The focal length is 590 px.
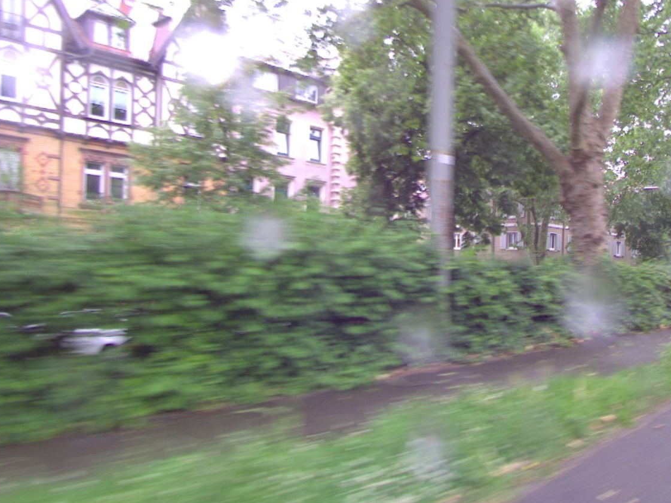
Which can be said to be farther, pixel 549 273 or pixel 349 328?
pixel 549 273

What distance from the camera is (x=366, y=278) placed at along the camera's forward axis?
7.20 metres

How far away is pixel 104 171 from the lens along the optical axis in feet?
98.1

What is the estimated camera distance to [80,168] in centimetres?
2920

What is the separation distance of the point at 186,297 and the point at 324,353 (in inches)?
69.3

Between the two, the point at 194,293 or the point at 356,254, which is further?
the point at 356,254

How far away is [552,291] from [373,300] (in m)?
4.21

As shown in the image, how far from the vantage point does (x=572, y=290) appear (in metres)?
10.1

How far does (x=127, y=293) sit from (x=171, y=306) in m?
0.75

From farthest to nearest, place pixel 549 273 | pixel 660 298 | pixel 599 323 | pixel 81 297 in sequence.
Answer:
1. pixel 660 298
2. pixel 599 323
3. pixel 549 273
4. pixel 81 297

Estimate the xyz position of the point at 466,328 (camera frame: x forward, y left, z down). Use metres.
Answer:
(8.59, -1.94, 1.10)

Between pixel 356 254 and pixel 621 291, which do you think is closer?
pixel 356 254

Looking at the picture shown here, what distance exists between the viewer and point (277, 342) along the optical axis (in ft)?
20.6

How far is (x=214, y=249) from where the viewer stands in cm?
643

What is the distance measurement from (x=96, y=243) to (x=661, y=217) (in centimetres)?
4393

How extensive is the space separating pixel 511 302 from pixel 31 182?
24584mm

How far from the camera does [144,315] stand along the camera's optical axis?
5706 mm

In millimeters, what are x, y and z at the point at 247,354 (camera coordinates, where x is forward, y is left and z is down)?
(6243, 877, 1022)

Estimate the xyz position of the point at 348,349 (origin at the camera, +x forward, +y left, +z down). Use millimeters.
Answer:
(7239, -170, 1146)

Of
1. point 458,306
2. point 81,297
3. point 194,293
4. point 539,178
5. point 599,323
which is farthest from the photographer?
point 539,178

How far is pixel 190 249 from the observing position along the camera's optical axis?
6.09 metres

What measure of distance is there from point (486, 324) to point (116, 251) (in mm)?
5274

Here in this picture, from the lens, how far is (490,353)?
27.7ft
